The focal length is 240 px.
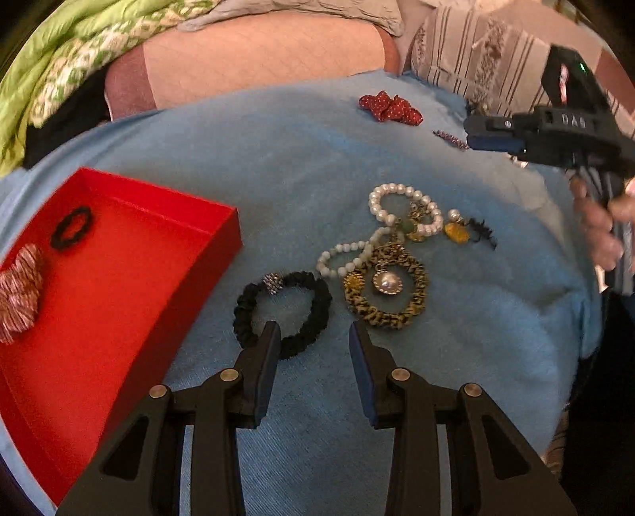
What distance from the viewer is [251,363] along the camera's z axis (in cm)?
8.3

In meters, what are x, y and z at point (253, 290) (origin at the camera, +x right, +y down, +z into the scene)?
(-0.037, 0.015, 0.141)

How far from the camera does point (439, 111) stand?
39.4 cm

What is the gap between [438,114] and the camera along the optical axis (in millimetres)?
381

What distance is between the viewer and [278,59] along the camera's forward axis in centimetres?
39.6

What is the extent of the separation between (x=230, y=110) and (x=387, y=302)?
0.355 meters

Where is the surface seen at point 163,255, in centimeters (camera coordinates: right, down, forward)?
(-11.0, -0.7, 15.3)

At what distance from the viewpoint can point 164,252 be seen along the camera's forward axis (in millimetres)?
154

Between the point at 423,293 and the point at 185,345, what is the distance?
0.151m

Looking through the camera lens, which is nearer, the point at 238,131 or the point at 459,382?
the point at 459,382

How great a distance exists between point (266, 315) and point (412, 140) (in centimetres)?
30.1

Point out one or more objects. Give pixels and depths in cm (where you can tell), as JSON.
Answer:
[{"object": "white bead bracelet", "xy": [343, 258]}, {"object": "red box", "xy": [119, 302], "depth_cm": 12.6}, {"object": "black scrunchie", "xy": [284, 314], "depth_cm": 14.1}, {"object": "leopard-print scrunchie", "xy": [387, 290], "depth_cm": 15.1}, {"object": "pearl bracelet", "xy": [405, 208]}, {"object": "small black hair tie", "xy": [72, 227]}]

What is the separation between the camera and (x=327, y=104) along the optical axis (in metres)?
0.333

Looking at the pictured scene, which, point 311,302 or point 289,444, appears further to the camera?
point 311,302

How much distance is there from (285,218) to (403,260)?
9.3cm

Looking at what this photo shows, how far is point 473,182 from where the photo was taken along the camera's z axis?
0.823 ft

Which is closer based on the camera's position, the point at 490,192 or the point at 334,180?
the point at 334,180

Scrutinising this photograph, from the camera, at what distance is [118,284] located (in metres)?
0.133
